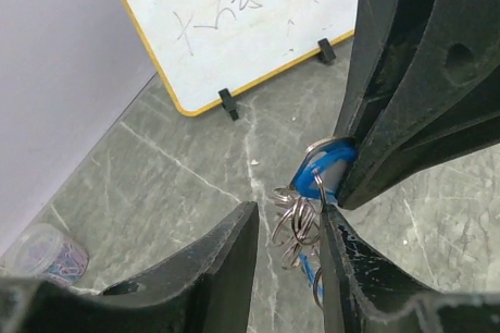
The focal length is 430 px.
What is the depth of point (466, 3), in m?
0.077
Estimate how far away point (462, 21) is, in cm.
8.0
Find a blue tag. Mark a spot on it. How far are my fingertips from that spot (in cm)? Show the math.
Where the fingertips would meet: at (309, 216), depth ~ 14.9 cm
Blue tag: at (329, 159), depth ~ 12.8 cm
Forward = object depth - fingertip depth = 12.8 - 14.9 = -2.1 cm
Right of the fingertips ~ 0.6 cm
Down from the fingertips ~ -2.0 cm
Total distance = sqrt(forward**2 + right**2 + down**2) = sqrt((-2.1)**2 + 0.6**2 + (-2.0)**2) = 3.0 cm
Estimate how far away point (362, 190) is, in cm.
14.3
